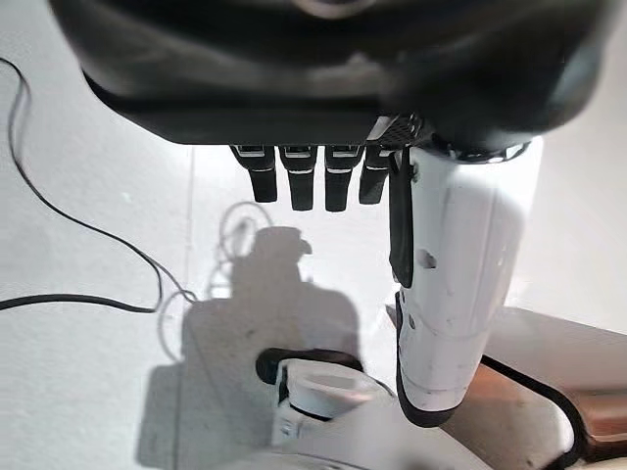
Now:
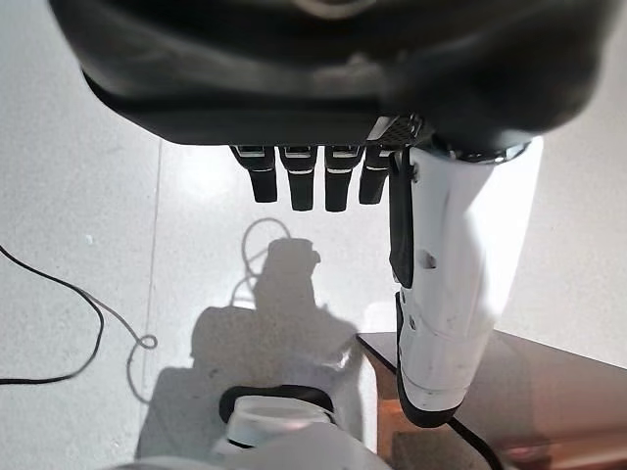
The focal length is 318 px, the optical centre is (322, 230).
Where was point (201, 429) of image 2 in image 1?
[236, 386]
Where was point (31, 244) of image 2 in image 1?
[68, 200]
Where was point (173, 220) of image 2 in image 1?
[210, 184]
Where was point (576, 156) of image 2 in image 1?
[603, 142]
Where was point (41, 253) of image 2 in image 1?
[78, 209]
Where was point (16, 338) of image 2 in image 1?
[53, 292]
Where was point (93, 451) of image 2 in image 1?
[132, 404]
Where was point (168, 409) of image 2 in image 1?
[204, 367]
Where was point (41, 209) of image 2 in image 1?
[77, 164]
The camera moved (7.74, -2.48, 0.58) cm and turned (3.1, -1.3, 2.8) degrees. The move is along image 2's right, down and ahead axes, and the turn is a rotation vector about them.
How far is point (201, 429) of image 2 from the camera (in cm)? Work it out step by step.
Same point in image 1: (236, 386)
Lens distortion: small
Corrected for the turn = (236, 386) rotated by (-3.1, 1.3, -2.8) degrees = (250, 411)
Parallax in x = 250 − 201 = 49 px
Pixels from centre = 250 − 322 = -72 px
Depth = (focal length × move right − pixels from centre × move ahead) / parallax = (318 × 7.74 − (-72) × 0.58) / 49 = (2461.32 − (-41.76)) / 49 = 2503.08 / 49 = 51.1 cm
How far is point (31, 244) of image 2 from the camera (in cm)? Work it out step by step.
Same point in image 1: (68, 200)
Lens distortion: small
Corrected for the turn = (68, 200) rotated by (-3.1, 1.3, -2.8) degrees = (80, 230)
Parallax in x = 80 − 31 = 49 px
Pixels from centre = 80 − 322 = -242 px
Depth = (focal length × move right − pixels from centre × move ahead) / parallax = (318 × 7.74 − (-242) × 0.58) / 49 = (2461.32 − (-140.36)) / 49 = 2601.68 / 49 = 53.1 cm
